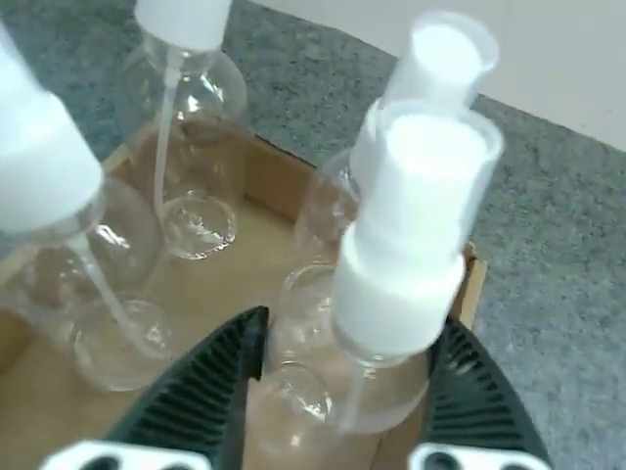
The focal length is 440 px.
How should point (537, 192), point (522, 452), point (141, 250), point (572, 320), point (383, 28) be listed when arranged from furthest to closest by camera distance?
point (383, 28) > point (537, 192) > point (572, 320) > point (141, 250) > point (522, 452)

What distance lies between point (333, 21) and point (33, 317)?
0.861 ft

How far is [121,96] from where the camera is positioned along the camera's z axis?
0.448 feet

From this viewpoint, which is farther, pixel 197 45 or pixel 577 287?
pixel 577 287

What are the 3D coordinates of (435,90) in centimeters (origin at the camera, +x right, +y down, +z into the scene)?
(2.1, -2.7, 8.2)

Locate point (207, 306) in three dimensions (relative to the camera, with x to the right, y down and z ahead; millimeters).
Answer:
(-50, 31, 190)

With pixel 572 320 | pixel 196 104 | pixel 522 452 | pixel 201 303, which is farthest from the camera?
pixel 572 320

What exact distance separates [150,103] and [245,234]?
0.087 meters

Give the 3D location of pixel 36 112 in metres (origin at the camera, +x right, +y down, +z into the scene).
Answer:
(-0.048, -0.020, 0.073)

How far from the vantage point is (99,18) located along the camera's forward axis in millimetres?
264

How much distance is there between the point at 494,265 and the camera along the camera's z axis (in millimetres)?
232

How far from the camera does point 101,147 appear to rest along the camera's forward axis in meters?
0.220

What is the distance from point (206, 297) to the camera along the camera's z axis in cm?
19.2

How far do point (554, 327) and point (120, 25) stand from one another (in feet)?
0.967

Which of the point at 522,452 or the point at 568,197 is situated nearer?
the point at 522,452

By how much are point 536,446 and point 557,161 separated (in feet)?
0.817

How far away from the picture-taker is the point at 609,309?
0.233m

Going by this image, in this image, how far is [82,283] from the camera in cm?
10.1

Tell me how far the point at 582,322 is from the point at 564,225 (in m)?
0.059

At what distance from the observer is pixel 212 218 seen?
0.197m

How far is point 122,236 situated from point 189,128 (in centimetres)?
4.8

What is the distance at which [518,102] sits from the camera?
11.73 inches
